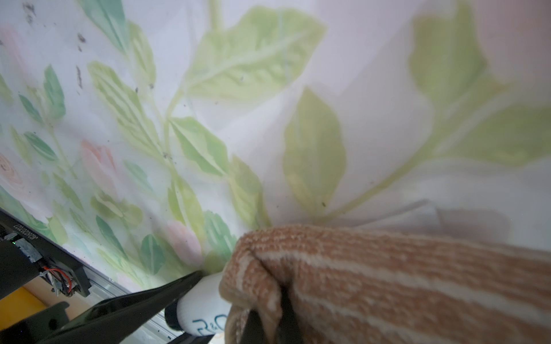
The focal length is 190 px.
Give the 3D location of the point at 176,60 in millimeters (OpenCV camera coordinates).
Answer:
(-42, -48, 85)

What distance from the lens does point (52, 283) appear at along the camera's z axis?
0.293 metres

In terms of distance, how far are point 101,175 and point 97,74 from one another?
77 millimetres

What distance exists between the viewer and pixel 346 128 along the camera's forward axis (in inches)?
2.78

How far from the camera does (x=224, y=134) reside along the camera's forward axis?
0.302 feet

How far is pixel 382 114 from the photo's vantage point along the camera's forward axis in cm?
6.5

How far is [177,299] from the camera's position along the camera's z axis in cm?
13.3

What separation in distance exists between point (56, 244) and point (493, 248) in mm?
431

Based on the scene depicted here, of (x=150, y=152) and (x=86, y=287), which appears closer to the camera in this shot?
(x=150, y=152)

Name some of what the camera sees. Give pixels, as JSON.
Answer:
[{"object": "cloth", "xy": [387, 283]}, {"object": "tube", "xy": [203, 306]}]

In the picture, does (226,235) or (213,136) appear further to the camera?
(226,235)

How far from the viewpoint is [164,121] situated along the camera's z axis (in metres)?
0.103

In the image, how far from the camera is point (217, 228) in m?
0.123

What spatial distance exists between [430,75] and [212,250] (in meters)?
0.139

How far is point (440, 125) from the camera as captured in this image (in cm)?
6.0

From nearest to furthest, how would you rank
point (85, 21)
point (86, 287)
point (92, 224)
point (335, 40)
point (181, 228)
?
point (335, 40), point (85, 21), point (181, 228), point (92, 224), point (86, 287)

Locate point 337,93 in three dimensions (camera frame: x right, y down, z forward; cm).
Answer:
(2.3, -2.7, 6.7)
